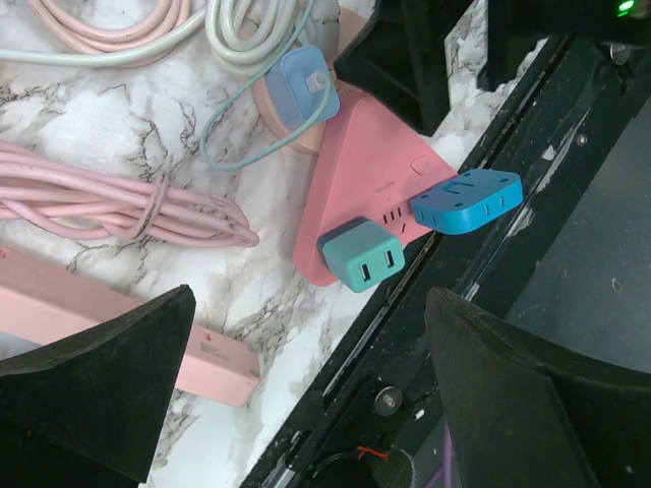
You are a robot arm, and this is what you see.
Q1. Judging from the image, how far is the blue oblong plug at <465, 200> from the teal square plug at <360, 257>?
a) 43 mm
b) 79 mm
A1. b

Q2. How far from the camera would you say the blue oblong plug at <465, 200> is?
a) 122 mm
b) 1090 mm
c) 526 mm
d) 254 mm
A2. d

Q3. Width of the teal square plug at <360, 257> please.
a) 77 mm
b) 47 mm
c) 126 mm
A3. b

